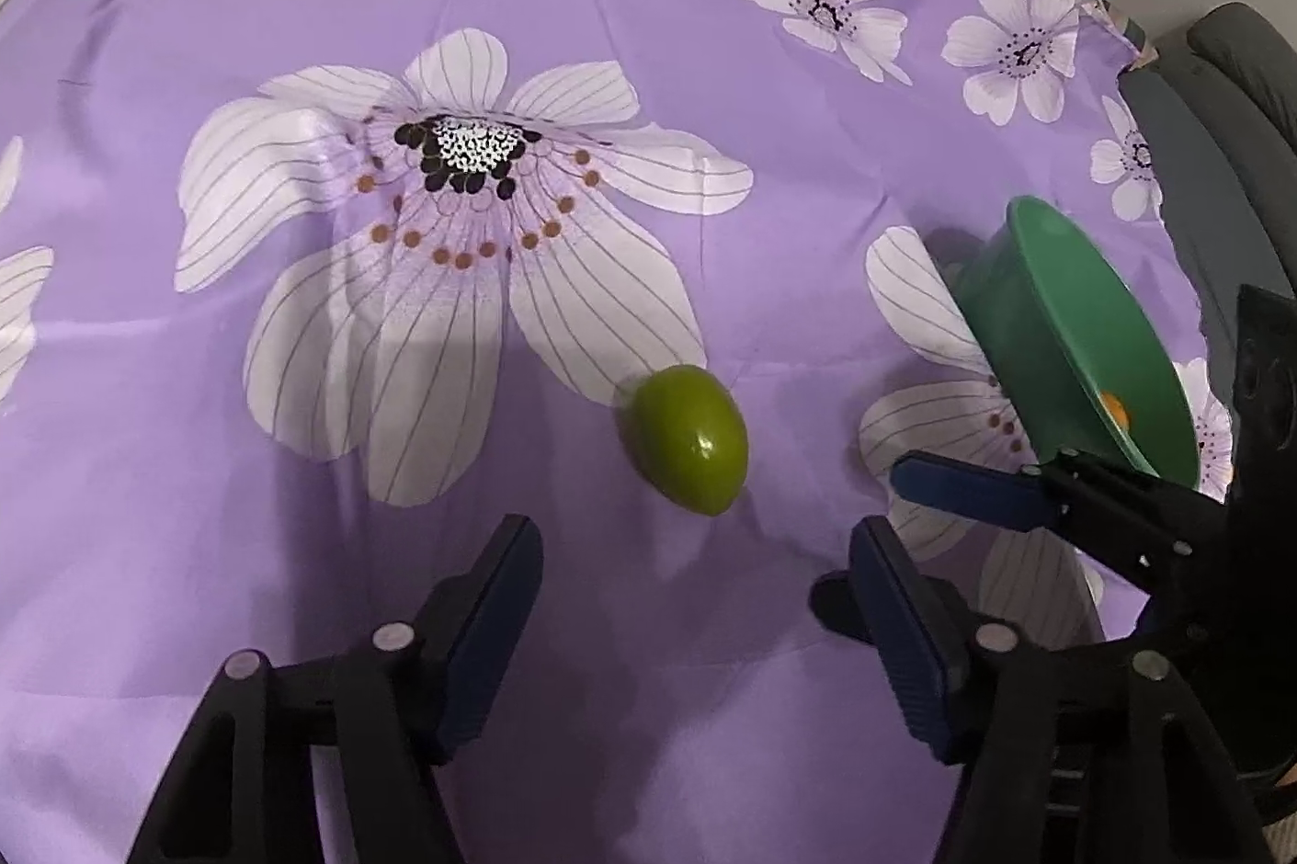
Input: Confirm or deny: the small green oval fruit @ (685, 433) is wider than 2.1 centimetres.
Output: yes
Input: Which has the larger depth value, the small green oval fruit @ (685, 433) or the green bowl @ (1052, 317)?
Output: the green bowl
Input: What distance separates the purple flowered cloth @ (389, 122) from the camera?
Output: 15.6 centimetres
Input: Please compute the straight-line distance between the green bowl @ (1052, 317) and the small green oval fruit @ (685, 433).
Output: 17.0 centimetres
